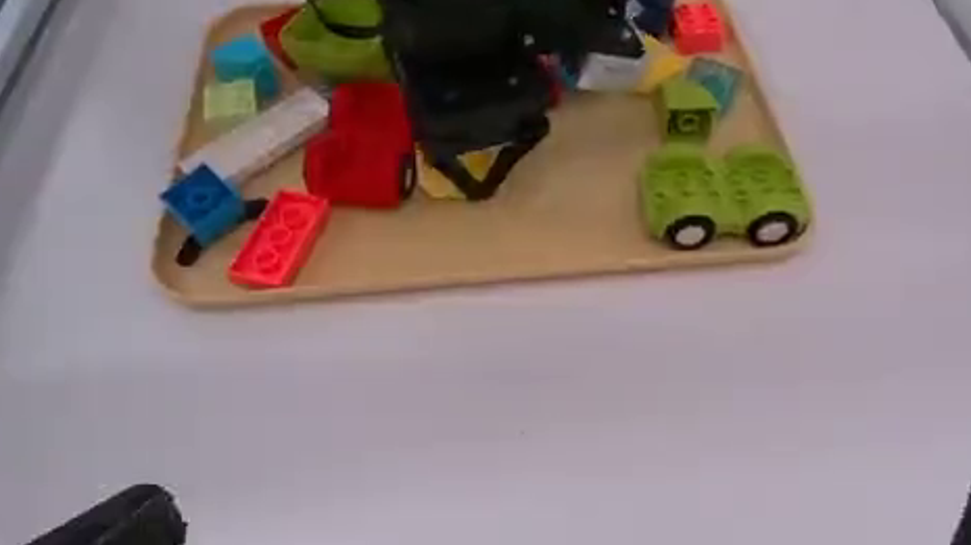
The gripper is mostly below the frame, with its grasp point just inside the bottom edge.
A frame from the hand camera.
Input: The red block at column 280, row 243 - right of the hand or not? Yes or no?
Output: No.
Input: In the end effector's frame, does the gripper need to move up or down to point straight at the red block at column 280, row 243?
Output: down
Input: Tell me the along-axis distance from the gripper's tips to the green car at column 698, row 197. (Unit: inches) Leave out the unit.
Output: 14.2
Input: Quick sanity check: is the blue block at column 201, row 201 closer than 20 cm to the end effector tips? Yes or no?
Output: No.
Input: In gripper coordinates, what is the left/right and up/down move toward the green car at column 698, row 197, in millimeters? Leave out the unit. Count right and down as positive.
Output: 72, 117
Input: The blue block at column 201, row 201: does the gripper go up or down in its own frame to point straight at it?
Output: down
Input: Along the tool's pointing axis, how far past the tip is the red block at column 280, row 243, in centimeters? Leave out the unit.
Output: 33.4
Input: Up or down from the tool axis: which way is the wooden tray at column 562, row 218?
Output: down
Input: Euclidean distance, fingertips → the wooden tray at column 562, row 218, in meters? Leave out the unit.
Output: 0.398
